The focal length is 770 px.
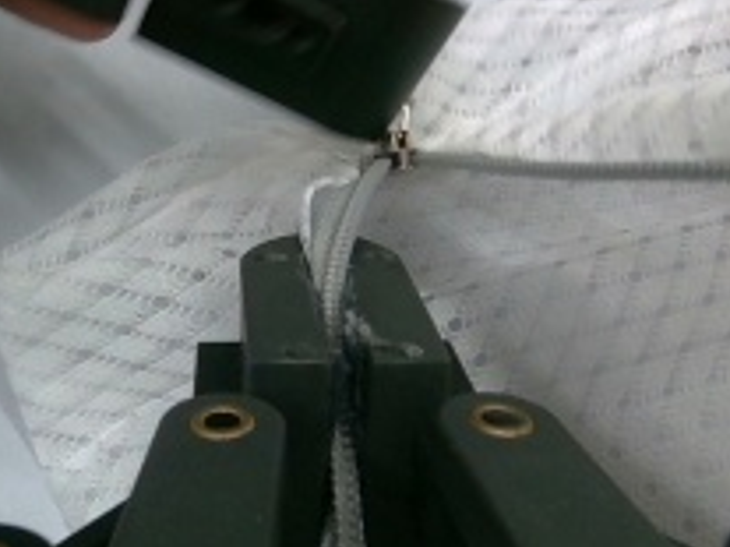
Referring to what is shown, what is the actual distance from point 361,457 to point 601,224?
0.280ft

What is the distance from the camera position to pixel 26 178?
153mm

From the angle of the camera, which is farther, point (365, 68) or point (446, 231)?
point (446, 231)

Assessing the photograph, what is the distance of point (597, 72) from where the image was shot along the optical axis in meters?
0.158

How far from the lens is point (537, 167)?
135 mm

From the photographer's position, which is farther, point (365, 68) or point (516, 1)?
point (516, 1)

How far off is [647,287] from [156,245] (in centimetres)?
9.2

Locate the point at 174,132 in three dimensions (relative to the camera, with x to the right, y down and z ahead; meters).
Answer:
(-0.041, -0.030, 0.160)

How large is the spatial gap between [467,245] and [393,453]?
0.235ft

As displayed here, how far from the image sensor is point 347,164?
15.0 cm

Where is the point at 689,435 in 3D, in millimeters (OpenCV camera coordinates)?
(58, 29, 145)

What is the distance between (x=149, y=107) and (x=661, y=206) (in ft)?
0.345

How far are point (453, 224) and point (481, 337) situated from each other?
0.022 m

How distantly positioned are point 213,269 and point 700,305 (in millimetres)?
89

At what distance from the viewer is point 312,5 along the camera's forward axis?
3.92 inches

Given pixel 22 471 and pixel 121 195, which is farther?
pixel 121 195

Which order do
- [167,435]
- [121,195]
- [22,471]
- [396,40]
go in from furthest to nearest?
[121,195] → [22,471] → [396,40] → [167,435]

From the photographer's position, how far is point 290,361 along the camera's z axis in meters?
0.079

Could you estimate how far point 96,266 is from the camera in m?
0.142

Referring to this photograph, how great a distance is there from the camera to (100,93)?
164 millimetres

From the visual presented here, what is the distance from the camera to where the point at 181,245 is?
14.2 cm

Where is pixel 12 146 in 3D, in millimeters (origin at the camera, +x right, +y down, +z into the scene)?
(-76, -27, 156)

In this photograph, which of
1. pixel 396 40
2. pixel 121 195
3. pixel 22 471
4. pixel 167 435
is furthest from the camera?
pixel 121 195
